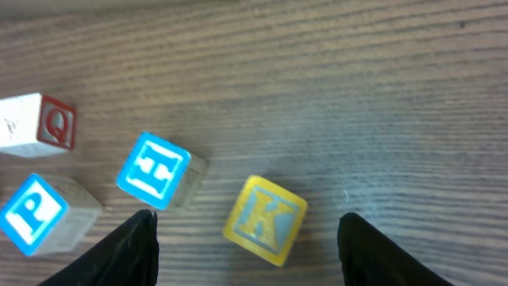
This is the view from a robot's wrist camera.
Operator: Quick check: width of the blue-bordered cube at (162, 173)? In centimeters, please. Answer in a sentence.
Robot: I'd say 3.8 cm.
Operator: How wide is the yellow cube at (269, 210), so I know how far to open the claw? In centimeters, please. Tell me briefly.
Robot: About 3.0 cm across.
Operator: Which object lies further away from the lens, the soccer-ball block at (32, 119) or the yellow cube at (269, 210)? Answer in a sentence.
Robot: The soccer-ball block is further.
